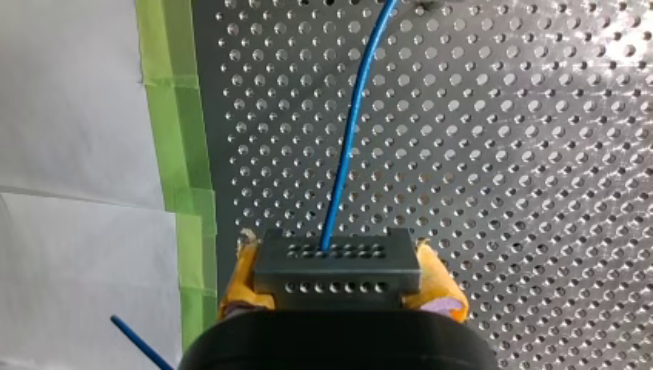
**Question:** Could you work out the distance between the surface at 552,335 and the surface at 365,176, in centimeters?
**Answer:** The distance is about 22.4 cm.

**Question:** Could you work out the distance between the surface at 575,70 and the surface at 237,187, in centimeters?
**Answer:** The distance is about 29.2 cm.

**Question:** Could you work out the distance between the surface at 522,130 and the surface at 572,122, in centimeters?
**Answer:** The distance is about 3.6 cm.

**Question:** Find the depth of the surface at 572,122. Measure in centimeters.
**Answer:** It's roughly 36.2 cm from the lens.

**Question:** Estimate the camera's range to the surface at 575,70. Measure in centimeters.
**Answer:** Roughly 34.8 cm.

